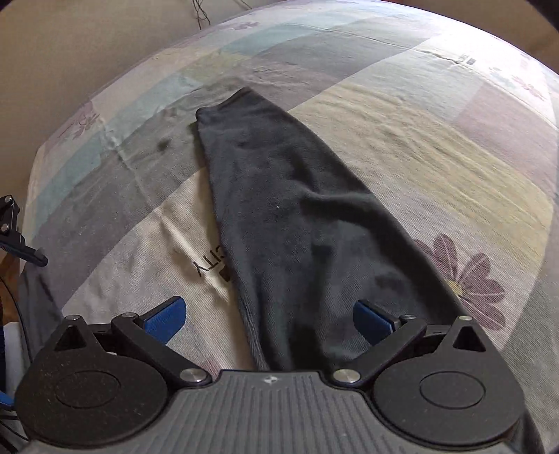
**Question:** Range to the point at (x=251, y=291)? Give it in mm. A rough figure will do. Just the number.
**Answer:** 205

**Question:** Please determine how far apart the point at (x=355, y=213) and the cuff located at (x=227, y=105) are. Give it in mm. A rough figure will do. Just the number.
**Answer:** 263

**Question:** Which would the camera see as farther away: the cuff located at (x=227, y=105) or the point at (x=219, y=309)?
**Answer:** cuff located at (x=227, y=105)

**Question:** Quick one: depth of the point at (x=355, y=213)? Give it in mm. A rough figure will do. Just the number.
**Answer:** 216

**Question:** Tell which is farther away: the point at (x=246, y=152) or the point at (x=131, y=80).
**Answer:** point at (x=131, y=80)

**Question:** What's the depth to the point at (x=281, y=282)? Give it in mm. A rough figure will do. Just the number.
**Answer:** 205

